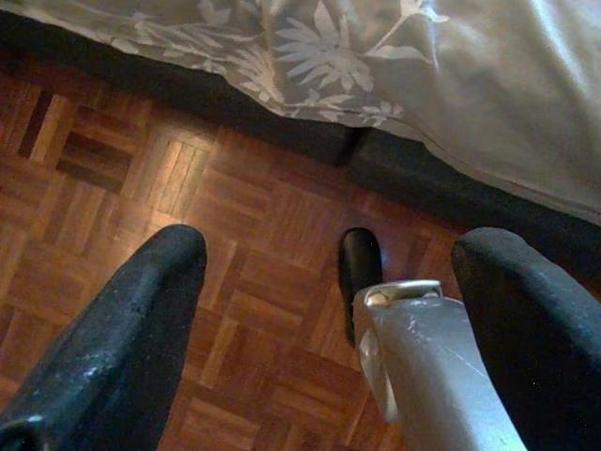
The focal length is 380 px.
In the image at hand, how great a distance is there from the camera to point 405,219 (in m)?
0.660

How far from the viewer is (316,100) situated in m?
0.352

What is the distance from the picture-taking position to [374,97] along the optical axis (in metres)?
0.314

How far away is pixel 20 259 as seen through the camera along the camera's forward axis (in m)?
0.687

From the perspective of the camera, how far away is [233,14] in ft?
0.881

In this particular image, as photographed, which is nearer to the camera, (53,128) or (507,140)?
(507,140)

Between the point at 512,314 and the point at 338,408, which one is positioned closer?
the point at 512,314

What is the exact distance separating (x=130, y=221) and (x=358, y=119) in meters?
0.480

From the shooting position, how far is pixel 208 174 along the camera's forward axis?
0.676 m

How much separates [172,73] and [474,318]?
435 mm

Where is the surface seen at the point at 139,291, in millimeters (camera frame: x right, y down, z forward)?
(-29, 13, 67)

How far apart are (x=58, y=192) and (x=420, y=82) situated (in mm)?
673

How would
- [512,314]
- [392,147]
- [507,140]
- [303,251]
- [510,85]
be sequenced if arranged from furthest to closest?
[303,251], [392,147], [507,140], [510,85], [512,314]

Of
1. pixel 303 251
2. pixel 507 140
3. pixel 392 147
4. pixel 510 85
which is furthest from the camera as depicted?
pixel 303 251

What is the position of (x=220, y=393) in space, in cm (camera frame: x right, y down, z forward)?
(-15.1, 31.0, 68.1)

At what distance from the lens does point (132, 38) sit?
0.368 meters

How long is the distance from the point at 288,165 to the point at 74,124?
393 mm

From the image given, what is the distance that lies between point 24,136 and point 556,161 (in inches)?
31.87

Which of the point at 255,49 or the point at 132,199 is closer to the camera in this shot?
the point at 255,49

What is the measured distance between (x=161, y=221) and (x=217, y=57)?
0.397 m

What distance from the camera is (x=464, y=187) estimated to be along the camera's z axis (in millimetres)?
405

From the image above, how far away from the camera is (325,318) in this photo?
67.2 cm

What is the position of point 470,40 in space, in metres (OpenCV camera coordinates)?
(0.101, -0.108, 0.231)
